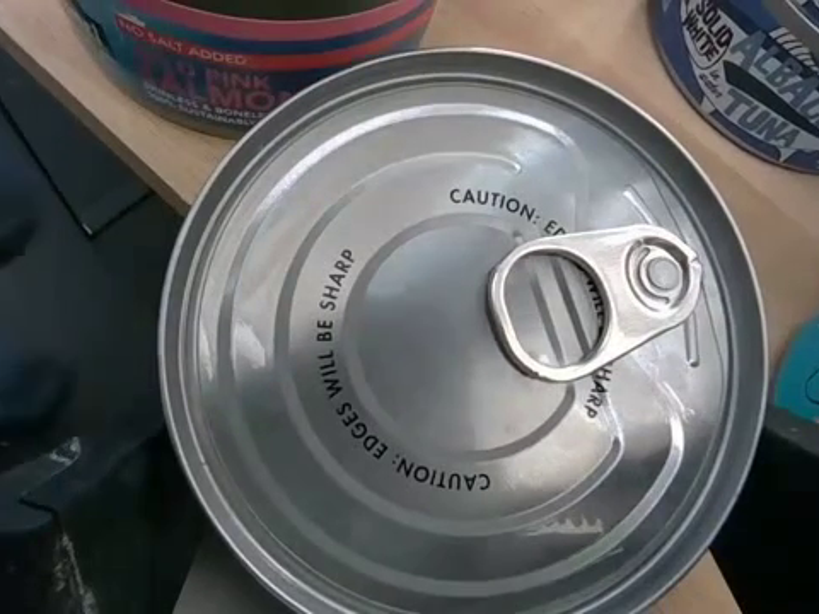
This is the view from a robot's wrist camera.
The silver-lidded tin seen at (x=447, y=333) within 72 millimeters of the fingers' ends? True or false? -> true
